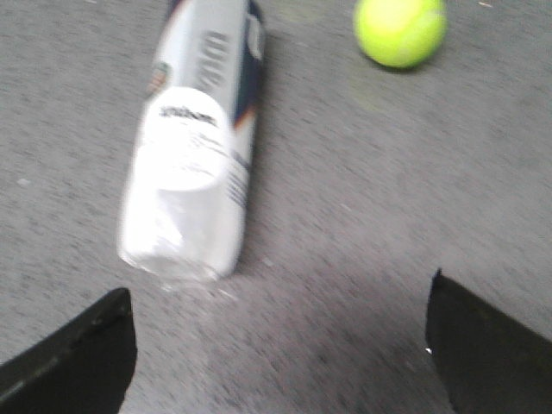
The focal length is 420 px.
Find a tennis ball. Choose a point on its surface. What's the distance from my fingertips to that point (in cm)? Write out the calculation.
Where the fingertips would meet: pixel (284, 313), depth ≈ 11.7 cm
Tennis ball: pixel (399, 32), depth ≈ 32.2 cm
Ahead = object depth - fingertip depth = 32.2 - 11.7 = 20.5 cm
Right of the fingertips ≈ 9.2 cm
Down from the fingertips ≈ -15.6 cm
Total distance = sqrt(ahead^2 + right^2 + down^2) = sqrt(20.5^2 + 9.2^2 + (-15.6)^2) = 27.4 cm
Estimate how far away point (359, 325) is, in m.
0.279
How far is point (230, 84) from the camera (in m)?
0.282
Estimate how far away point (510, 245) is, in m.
0.300
